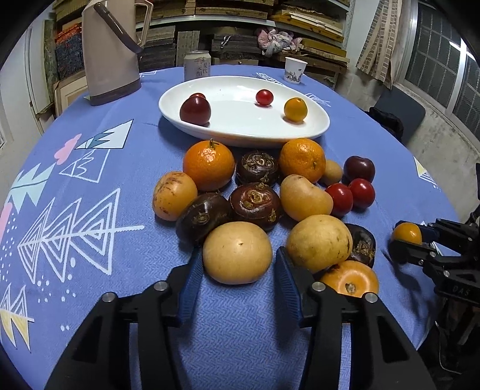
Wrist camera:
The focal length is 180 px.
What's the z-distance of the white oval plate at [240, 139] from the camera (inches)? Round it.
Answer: 7 in.
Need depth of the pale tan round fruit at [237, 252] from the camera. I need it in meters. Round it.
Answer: 0.10 m.
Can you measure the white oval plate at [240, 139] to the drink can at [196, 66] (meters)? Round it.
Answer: 0.31 m.
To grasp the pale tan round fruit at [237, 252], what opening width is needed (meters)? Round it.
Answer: 0.04 m.
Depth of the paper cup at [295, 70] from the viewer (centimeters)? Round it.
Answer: 44 cm.
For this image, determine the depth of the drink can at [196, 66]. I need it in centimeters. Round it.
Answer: 32 cm.
